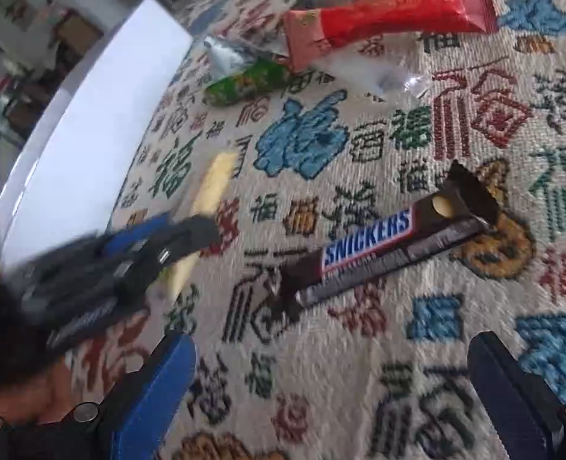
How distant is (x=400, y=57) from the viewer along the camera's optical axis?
20.9 cm

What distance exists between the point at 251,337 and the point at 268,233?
0.06 meters

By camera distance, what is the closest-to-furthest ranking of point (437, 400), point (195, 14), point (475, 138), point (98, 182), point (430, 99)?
point (437, 400) < point (475, 138) < point (430, 99) < point (98, 182) < point (195, 14)

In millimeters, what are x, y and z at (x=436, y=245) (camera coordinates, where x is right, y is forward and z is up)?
(60, 137, -6)

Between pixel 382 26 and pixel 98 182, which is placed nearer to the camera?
pixel 382 26

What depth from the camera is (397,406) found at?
125mm

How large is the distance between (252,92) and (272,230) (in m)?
0.13

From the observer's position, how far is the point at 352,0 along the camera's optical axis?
0.24m

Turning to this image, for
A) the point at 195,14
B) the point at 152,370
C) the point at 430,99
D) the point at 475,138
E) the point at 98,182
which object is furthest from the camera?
the point at 195,14

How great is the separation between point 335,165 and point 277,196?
40 mm

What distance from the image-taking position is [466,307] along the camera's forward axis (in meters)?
0.13

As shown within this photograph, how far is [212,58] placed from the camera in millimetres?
305

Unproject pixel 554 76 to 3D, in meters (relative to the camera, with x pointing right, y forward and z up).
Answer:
(0.134, 0.139, 0.079)

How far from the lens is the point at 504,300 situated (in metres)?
0.12

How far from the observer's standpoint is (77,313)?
130 millimetres

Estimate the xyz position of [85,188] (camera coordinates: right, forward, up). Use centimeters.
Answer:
(-19.9, 33.4, 4.1)

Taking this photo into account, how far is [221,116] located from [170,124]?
9.0 centimetres

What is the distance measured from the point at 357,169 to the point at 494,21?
127 mm

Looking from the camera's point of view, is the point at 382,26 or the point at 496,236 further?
the point at 382,26

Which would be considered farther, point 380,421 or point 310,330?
point 310,330

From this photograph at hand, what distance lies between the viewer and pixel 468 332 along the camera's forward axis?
0.399ft

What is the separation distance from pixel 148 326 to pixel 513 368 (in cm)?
22.5

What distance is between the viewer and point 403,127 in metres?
0.18
